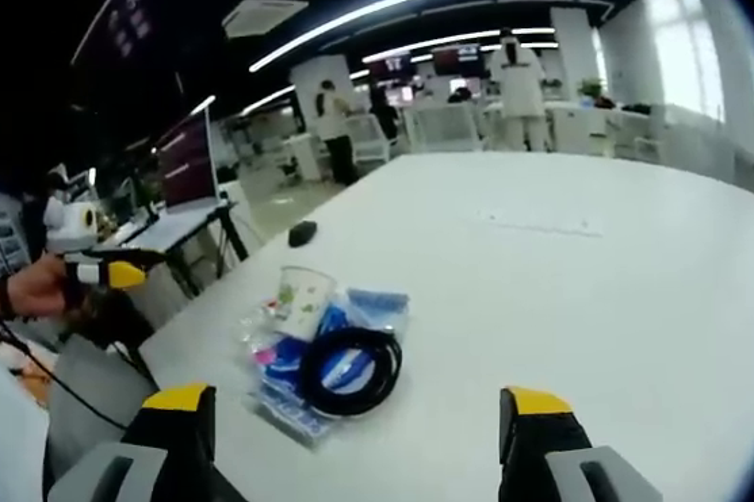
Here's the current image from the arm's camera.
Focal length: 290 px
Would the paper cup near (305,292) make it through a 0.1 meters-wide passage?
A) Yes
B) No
A) Yes
